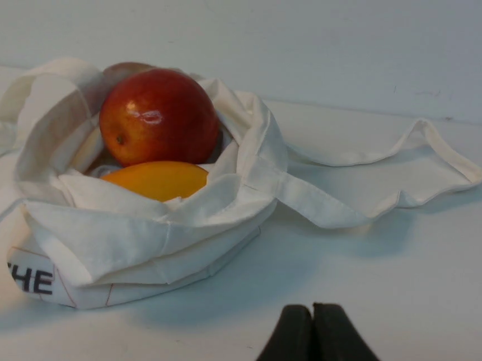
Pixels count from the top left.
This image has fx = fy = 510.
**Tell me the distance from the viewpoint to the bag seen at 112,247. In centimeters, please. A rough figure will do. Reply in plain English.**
The distance from the camera to the bag seen at 112,247 is 27 centimeters.

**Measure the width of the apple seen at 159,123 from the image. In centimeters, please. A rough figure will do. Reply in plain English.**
The apple seen at 159,123 is roughly 8 centimeters across.

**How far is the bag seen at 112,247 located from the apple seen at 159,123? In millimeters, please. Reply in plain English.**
The apple seen at 159,123 lies at a distance from the bag seen at 112,247 of about 117 millimeters.

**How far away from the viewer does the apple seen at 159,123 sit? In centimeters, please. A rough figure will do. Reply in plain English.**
From the viewpoint of this photo, the apple seen at 159,123 is 35 centimeters away.

